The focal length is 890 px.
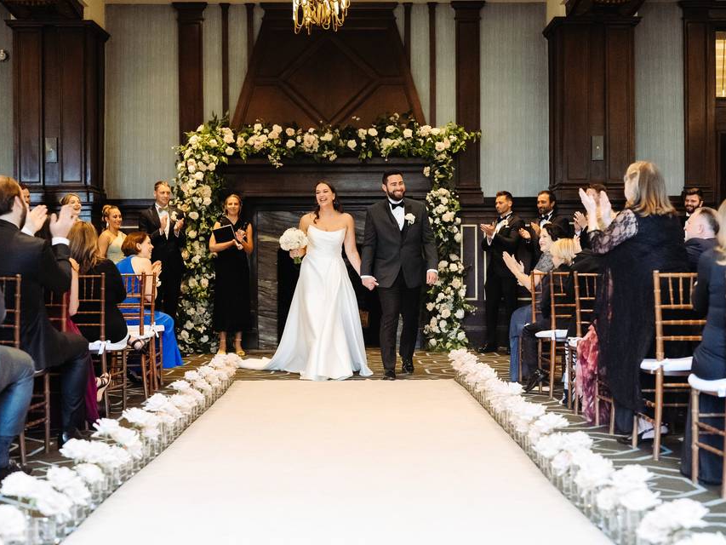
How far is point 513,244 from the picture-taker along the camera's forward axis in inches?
407

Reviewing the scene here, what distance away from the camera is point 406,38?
1128 cm

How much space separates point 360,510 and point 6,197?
2.48 metres

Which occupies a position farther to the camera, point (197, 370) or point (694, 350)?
point (197, 370)

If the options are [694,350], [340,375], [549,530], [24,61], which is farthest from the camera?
[24,61]

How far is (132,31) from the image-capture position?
1121 cm

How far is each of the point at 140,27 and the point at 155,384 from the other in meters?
5.70

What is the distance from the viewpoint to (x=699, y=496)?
4.06m

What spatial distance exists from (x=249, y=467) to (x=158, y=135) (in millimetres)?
7393

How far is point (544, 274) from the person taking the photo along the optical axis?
718 cm

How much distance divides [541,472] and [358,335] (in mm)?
4291

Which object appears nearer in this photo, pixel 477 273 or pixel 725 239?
pixel 725 239

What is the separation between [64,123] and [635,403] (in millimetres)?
7762

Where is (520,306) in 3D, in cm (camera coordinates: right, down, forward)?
(193, 41, 1086)

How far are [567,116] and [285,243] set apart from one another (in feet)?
13.4

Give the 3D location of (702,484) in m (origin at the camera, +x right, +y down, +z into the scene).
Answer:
(1.64, 1.03, 4.29)

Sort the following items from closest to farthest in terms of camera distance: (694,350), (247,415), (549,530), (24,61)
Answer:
1. (549,530)
2. (694,350)
3. (247,415)
4. (24,61)

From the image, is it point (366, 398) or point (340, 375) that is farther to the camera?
point (340, 375)

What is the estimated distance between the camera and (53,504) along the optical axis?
319 centimetres

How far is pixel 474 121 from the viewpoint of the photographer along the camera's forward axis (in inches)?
443

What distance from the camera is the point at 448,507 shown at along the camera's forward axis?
3.88 m

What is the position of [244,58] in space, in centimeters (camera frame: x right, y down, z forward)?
(-150, -272, 1125)

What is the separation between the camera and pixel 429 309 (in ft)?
34.9
